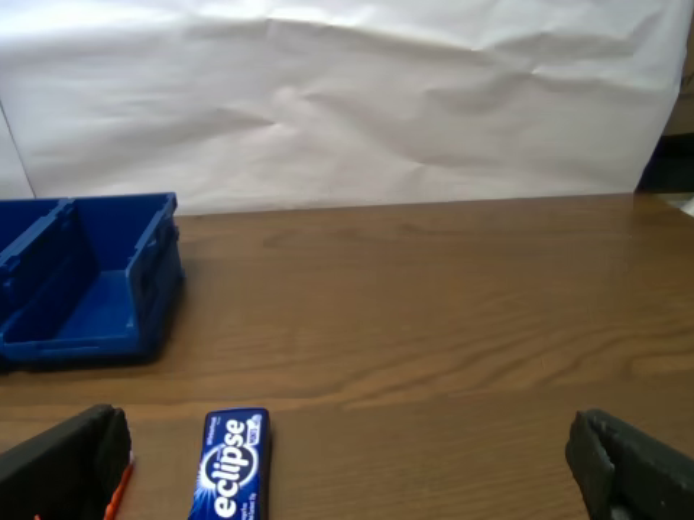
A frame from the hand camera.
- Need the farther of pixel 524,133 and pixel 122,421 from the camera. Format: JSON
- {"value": "pixel 524,133"}
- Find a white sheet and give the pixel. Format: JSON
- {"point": [328, 101]}
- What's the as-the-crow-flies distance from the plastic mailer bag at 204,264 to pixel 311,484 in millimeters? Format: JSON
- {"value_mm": null}
